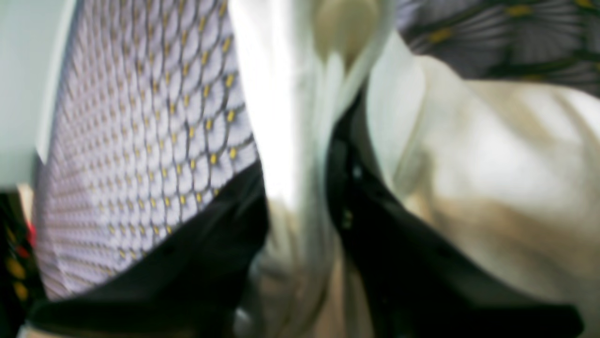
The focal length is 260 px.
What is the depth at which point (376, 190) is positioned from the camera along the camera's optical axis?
0.273 ft

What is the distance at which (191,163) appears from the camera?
0.204 meters

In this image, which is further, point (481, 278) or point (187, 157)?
point (187, 157)

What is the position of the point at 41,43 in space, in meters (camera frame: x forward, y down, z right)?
(0.461, -0.238, -0.491)

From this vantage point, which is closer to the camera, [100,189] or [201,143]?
[201,143]

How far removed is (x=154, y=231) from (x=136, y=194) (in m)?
0.050

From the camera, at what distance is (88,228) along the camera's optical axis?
0.345 m

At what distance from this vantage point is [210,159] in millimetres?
190

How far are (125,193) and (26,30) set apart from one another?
44.9cm

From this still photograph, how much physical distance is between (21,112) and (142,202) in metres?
0.514

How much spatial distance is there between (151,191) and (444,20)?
0.259 m

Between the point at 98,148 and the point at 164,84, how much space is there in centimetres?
17.2

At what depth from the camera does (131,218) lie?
26.5 cm

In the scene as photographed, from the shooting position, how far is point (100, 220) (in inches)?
12.49

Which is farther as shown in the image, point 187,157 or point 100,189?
point 100,189

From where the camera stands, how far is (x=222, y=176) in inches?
7.20

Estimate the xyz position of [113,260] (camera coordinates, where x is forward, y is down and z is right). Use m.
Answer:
(0.296, 0.105, -0.225)

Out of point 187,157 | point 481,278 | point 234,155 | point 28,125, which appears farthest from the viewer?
point 28,125

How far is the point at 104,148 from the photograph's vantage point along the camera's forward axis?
30.6 centimetres

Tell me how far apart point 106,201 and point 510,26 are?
39.4 cm

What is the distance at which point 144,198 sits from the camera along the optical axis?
0.249 meters

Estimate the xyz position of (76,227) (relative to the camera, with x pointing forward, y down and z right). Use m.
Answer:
(0.375, 0.084, -0.341)

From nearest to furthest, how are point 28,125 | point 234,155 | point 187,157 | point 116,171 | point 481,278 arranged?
1. point 481,278
2. point 234,155
3. point 187,157
4. point 116,171
5. point 28,125
